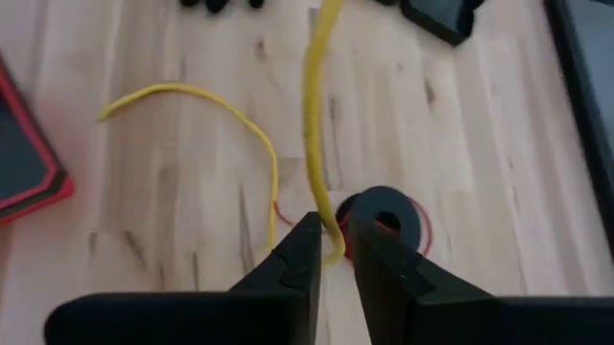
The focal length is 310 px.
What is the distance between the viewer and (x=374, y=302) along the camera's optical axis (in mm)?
80

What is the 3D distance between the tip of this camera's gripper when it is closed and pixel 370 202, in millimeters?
150

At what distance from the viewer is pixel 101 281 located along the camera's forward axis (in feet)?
0.703

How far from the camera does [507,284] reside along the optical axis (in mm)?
313

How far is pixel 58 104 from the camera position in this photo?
234 millimetres

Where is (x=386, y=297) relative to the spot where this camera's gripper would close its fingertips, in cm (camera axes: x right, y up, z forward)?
(0.8, -1.0, -3.7)

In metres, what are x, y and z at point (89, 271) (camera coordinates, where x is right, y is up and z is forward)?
(-0.152, -0.067, 0.214)

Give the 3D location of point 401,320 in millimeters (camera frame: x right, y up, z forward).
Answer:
(19, -30, 65)

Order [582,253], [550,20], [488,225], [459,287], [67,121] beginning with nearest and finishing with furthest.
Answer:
[459,287] < [67,121] < [488,225] < [582,253] < [550,20]

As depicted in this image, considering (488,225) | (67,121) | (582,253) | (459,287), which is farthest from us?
(582,253)

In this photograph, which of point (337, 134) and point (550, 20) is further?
point (550, 20)

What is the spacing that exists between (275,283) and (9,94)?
22.1 cm

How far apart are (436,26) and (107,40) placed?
335 millimetres

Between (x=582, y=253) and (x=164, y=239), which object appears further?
(x=582, y=253)

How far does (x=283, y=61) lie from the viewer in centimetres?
29.9

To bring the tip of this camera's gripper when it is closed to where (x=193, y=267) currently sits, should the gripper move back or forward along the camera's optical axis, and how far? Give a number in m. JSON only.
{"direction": "forward", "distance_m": 0.124}

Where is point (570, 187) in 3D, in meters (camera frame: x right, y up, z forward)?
(0.317, -0.015, 0.373)

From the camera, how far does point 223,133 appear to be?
0.265 m

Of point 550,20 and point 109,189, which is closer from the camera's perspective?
point 109,189

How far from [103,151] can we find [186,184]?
6.6 centimetres

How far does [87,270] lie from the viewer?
0.701ft

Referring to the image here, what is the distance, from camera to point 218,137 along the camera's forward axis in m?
0.263

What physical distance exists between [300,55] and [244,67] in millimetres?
59

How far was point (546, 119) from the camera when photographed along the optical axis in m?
0.390

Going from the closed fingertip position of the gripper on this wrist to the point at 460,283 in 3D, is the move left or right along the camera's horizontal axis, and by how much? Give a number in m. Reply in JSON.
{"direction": "right", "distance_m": 0.021}

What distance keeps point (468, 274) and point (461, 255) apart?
1.9 cm

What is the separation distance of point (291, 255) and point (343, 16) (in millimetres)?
325
